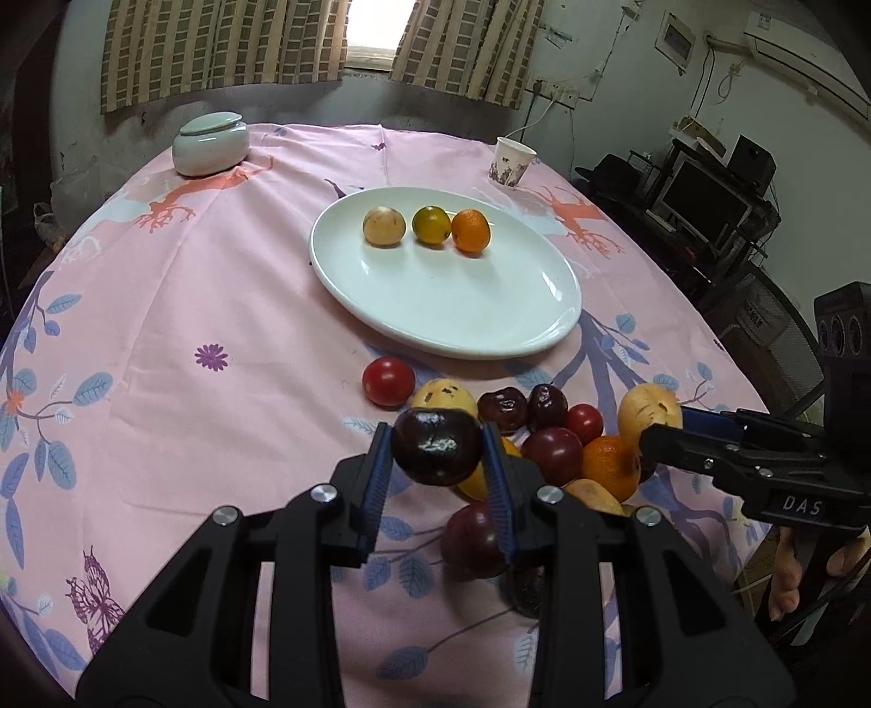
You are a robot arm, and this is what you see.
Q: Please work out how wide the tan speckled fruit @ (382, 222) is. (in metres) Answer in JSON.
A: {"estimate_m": 0.042}
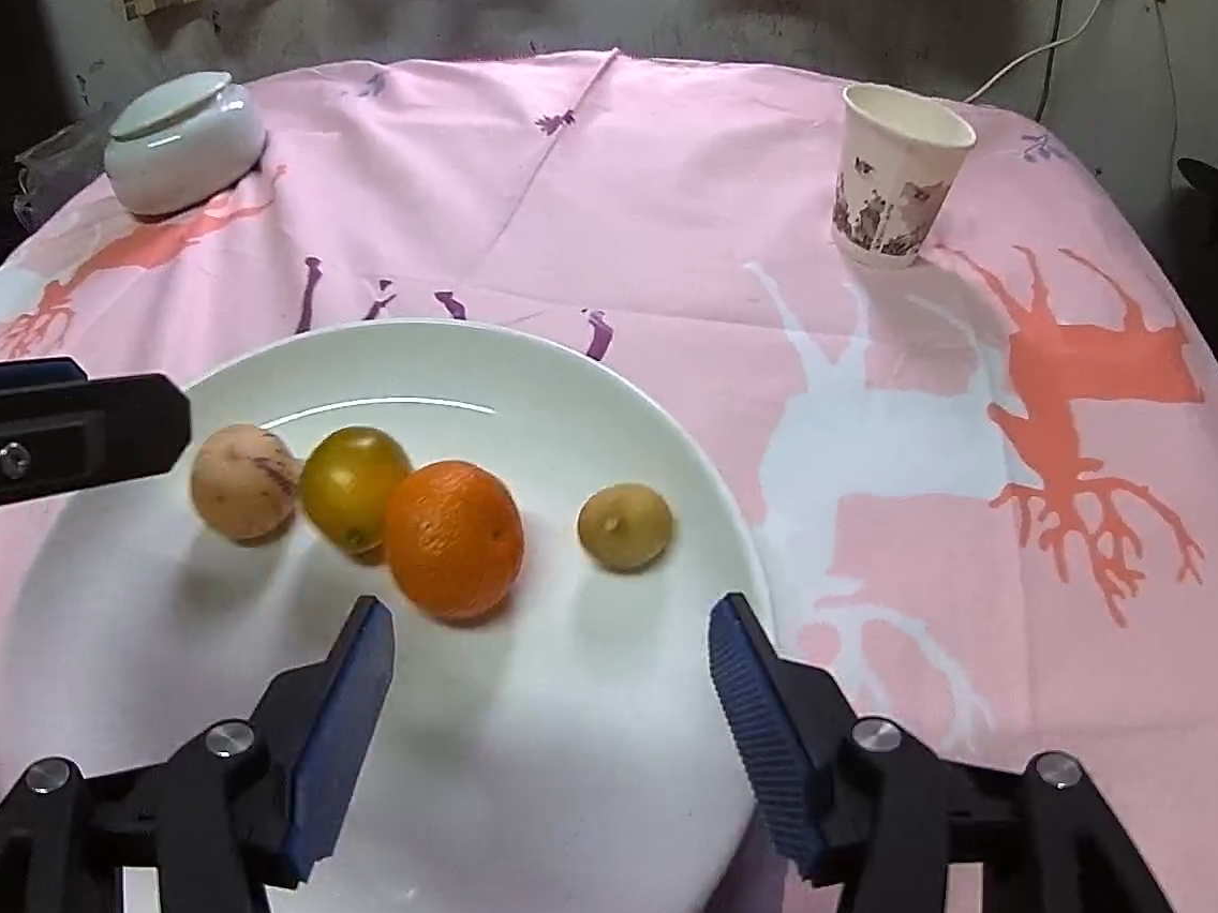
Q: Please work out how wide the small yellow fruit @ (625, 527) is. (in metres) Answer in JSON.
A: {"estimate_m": 0.027}
